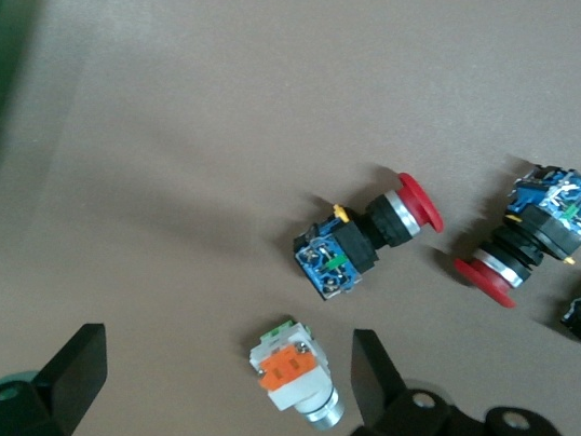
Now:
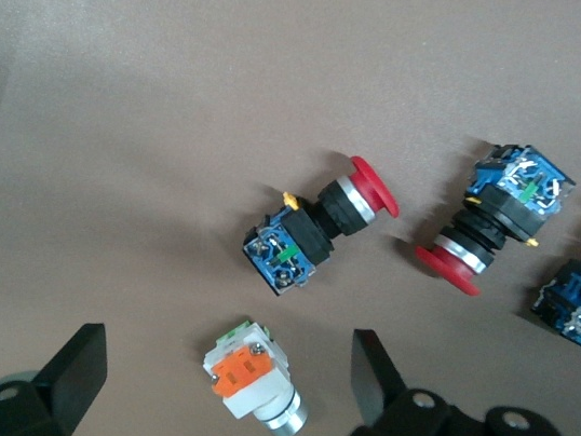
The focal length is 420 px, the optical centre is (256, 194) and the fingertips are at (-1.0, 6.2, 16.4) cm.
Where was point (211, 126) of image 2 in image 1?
[265, 138]
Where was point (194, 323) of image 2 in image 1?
[241, 320]
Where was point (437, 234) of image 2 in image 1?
[476, 248]
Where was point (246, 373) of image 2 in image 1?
[291, 369]
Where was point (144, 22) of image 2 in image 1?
[206, 36]
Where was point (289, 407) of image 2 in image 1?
[328, 402]
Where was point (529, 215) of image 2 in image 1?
[568, 235]
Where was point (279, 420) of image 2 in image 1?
[318, 413]
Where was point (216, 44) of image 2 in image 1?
[274, 61]
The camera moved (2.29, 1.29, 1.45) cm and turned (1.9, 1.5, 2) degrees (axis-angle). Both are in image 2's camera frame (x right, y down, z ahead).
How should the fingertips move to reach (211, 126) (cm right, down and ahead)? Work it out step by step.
In image 1: (265, 138)
Lens distortion: small
Corrected for the turn = (265, 138) rotated by (-1.9, -1.5, -2) degrees = (252, 152)
Parallax in x = 252 - 211 = 41 px
Pixels from centre = 252 - 256 = -4 px
Depth = (focal length * move right - pixels from centre * move ahead) / parallax = (420 * 2.29 - (-4) * 1.45) / 41 = (961.8 - (-5.8)) / 41 = 967.6 / 41 = 23.6 cm
Right of the camera = (x - centre x) * depth / focal length = (211 - 256) * 23.6 / 420 = -2.5 cm
Down from the camera = (y - centre y) * depth / focal length = (126 - 194) * 23.6 / 420 = -3.8 cm
Offset = (right, down, depth) - fingertips = (-2.5, -3.8, 23.6) - (-1.0, 6.2, 16.4) = (-1.5, -10.0, 7.2) cm
Between the fingers? no
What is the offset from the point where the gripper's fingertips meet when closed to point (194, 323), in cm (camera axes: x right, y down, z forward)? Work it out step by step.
In image 1: (241, 320)
Lens distortion: small
Corrected for the turn = (241, 320) rotated by (-1.9, -1.5, -2) degrees = (234, 336)
Parallax in x = 234 - 194 = 40 px
Pixels from centre = 234 - 256 = -22 px
Depth = (focal length * move right - pixels from centre * move ahead) / parallax = (420 * 2.29 - (-22) * 1.45) / 40 = (961.8 - (-31.9)) / 40 = 993.7 / 40 = 24.8 cm
Right of the camera = (x - centre x) * depth / focal length = (194 - 256) * 24.8 / 420 = -3.7 cm
Down from the camera = (y - centre y) * depth / focal length = (323 - 194) * 24.8 / 420 = 7.6 cm
Offset = (right, down, depth) - fingertips = (-3.7, 7.6, 24.8) - (-1.0, 6.2, 16.4) = (-2.7, 1.4, 8.4) cm
Between the fingers? no
